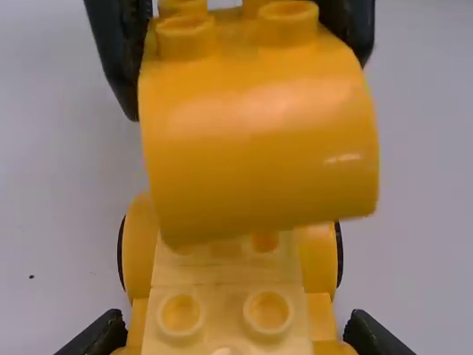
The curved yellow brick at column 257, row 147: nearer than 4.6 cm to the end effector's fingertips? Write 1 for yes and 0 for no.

0

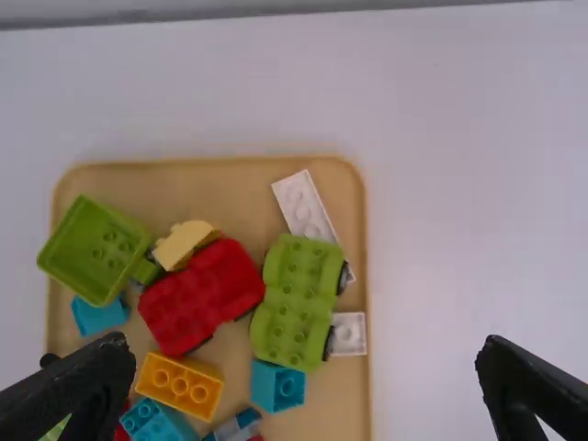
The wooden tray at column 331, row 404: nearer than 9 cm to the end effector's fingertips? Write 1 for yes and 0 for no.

0

